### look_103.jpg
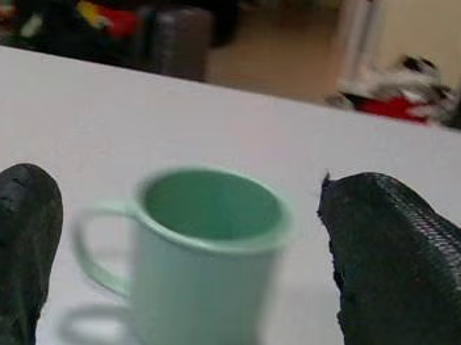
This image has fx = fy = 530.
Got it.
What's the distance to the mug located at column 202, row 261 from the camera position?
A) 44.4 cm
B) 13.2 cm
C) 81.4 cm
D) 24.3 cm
D
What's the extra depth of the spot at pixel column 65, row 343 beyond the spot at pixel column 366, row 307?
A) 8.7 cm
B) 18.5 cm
B
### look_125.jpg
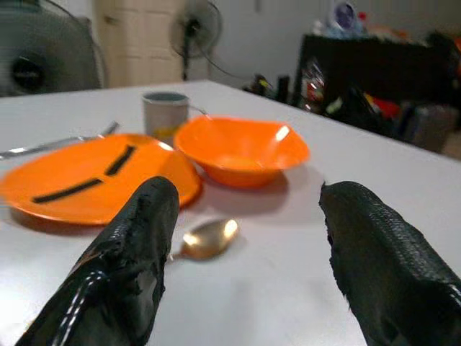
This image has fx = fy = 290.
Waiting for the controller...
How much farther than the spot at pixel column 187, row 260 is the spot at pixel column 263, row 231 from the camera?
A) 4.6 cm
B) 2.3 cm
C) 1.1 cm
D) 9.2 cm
A
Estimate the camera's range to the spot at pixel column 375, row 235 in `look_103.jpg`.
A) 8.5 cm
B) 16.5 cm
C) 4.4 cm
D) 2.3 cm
A
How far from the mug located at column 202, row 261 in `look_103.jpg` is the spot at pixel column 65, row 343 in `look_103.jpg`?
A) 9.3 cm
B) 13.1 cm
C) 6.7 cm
A
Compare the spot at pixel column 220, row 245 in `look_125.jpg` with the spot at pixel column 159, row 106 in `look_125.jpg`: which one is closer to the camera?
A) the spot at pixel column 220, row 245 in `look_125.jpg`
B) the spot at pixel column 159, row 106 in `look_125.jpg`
A
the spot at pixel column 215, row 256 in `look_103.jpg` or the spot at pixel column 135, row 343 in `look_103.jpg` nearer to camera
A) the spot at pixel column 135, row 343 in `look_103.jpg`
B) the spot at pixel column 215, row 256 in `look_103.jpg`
B
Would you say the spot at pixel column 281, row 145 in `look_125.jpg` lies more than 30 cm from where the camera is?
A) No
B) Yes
B
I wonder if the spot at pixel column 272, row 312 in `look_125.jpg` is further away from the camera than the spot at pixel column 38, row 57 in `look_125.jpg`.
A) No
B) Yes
A
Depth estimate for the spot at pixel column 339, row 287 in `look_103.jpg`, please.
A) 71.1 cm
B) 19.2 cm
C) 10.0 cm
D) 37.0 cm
C
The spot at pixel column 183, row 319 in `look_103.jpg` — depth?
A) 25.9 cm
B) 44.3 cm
A
